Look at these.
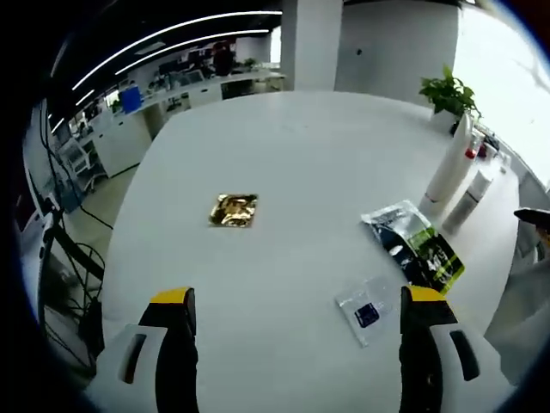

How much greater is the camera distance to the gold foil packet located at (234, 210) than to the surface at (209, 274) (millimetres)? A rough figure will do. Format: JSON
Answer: {"estimate_mm": 67}
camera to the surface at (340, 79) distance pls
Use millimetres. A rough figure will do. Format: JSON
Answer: {"estimate_mm": 2630}
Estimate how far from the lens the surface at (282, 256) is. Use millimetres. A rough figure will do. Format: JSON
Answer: {"estimate_mm": 205}
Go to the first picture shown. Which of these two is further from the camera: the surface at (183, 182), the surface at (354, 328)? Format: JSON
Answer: {"estimate": "surface at (183, 182)"}
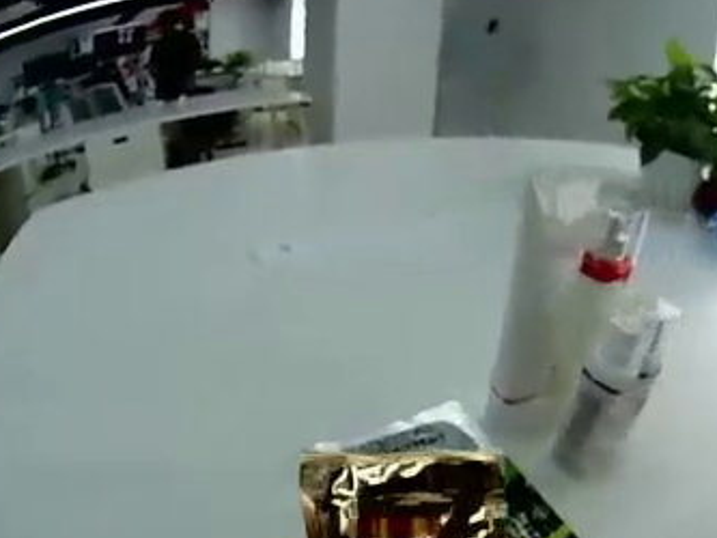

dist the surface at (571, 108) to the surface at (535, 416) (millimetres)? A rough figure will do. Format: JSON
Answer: {"estimate_mm": 2819}
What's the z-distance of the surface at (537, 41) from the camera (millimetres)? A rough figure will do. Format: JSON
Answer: {"estimate_mm": 2615}
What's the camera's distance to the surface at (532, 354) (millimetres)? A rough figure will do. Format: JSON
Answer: {"estimate_mm": 265}
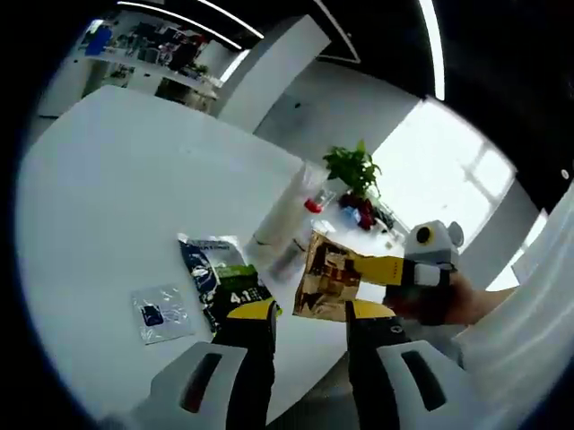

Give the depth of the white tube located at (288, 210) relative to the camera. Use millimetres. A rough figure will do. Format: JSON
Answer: {"estimate_mm": 287}
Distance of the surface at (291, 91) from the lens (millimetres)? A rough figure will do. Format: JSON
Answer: {"estimate_mm": 2980}
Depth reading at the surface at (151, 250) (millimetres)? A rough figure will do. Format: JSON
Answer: {"estimate_mm": 186}
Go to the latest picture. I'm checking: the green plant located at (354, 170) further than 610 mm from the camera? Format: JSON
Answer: {"estimate": true}
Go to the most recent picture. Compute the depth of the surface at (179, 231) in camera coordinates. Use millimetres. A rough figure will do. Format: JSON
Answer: {"estimate_mm": 245}
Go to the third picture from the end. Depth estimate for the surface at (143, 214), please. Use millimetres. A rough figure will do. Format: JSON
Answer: {"estimate_mm": 241}
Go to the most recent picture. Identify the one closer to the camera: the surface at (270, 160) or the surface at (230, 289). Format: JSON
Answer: {"estimate": "surface at (230, 289)"}
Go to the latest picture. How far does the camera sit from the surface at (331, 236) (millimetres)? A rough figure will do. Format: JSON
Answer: {"estimate_mm": 642}
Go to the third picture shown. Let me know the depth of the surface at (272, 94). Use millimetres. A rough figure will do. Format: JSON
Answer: {"estimate_mm": 2357}
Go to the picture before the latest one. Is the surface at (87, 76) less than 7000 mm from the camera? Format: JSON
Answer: {"estimate": true}
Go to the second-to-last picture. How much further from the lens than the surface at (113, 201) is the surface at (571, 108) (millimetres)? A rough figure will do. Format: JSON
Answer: {"estimate_mm": 1714}
